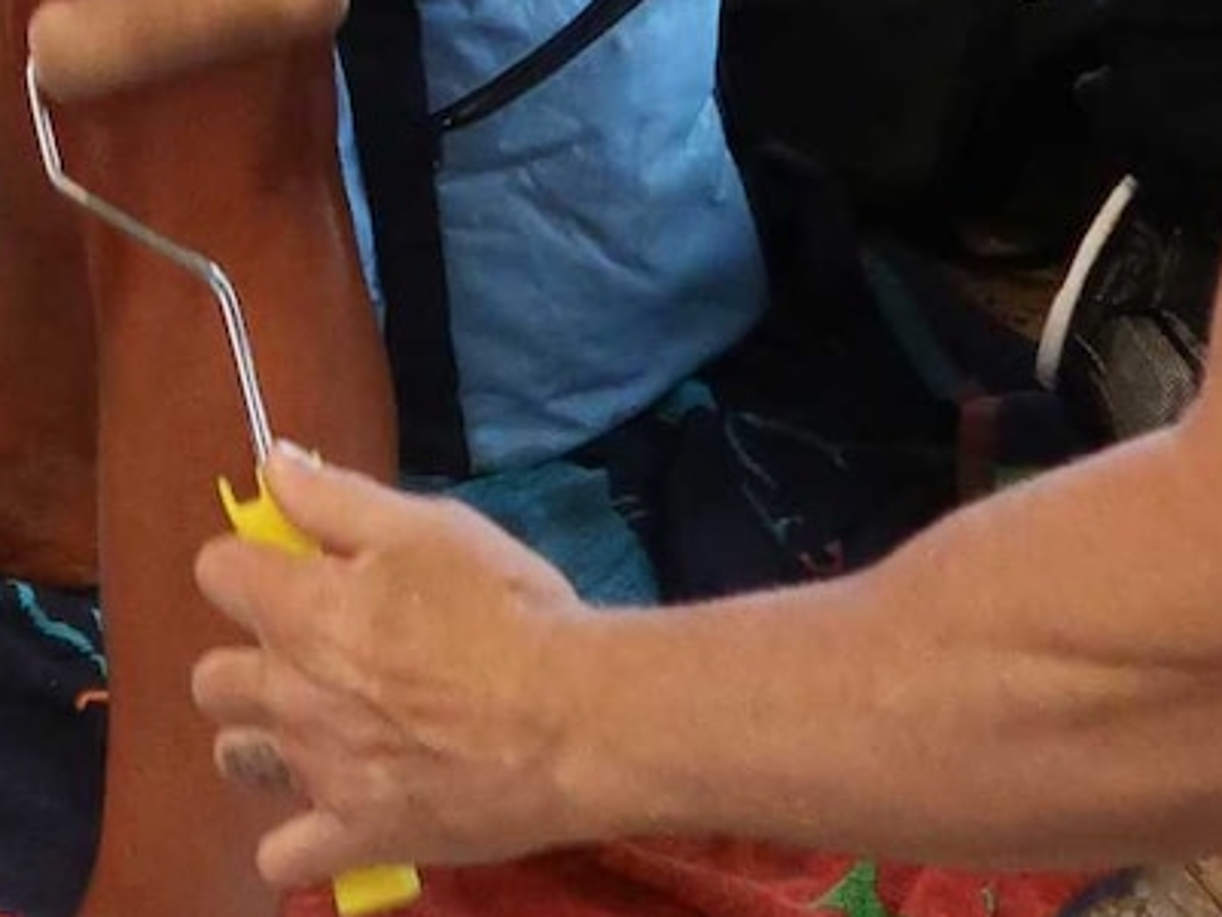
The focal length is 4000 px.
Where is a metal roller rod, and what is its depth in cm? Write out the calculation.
Location: (166, 251)
Edge pixels: (22, 68), (275, 443)
Size in pixels = √((275 - 22)² + (443 - 68)²) = 452 px
Physical size ≈ 14.5 cm
Distance from the camera = focal length · physical size / size in pixels = 4000 · 14.5 / 452 = 128.3 cm
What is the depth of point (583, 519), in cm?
184.8
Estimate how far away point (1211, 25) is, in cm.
181.6
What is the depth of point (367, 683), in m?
1.064
